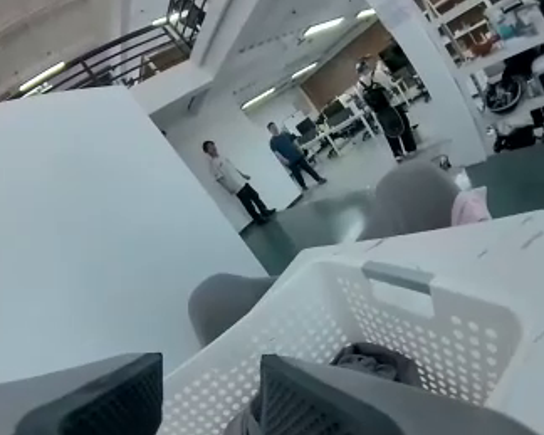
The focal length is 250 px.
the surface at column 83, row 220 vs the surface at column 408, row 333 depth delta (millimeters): 808
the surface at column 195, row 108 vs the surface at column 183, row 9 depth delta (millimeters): 1103
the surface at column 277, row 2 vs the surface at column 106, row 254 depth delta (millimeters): 1758
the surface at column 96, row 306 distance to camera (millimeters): 961
